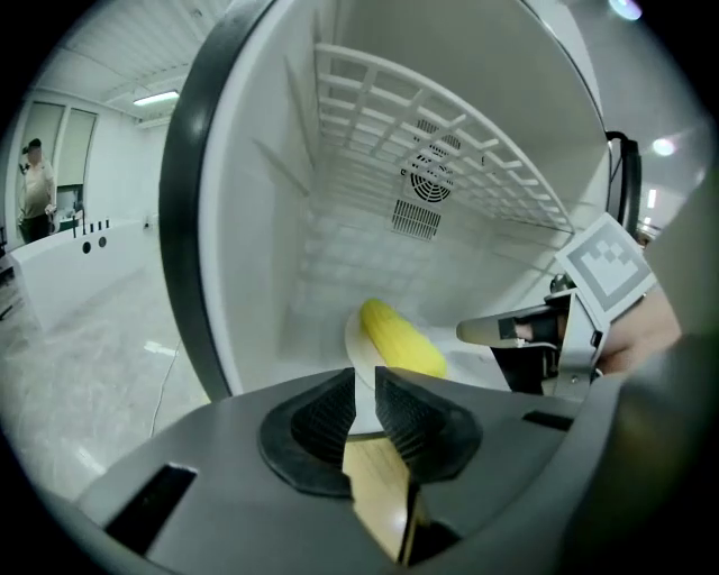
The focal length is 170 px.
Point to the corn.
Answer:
(400, 337)

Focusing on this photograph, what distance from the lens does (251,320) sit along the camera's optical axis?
92mm

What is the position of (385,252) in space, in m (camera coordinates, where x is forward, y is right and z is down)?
(0.272, 0.041, -0.057)

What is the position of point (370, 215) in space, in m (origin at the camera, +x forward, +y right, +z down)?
(0.242, 0.014, -0.108)

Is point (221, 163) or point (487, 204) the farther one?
point (487, 204)

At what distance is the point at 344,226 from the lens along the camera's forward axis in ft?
0.793

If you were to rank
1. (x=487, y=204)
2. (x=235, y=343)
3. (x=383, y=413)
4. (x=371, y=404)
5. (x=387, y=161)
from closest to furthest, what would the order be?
(x=235, y=343) < (x=383, y=413) < (x=371, y=404) < (x=387, y=161) < (x=487, y=204)

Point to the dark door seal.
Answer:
(187, 225)

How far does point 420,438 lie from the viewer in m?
0.066

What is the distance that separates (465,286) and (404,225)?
0.627ft

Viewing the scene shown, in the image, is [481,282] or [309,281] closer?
[309,281]

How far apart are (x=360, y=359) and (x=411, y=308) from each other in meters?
0.166

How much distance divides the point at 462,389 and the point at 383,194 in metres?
0.250

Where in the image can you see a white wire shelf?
(451, 146)

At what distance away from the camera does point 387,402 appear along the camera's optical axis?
97mm

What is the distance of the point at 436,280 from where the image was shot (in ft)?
1.021

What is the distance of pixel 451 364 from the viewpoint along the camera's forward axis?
23.6 cm

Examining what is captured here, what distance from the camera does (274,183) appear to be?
0.291ft

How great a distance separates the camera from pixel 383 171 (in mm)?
217

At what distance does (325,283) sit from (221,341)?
0.698 feet
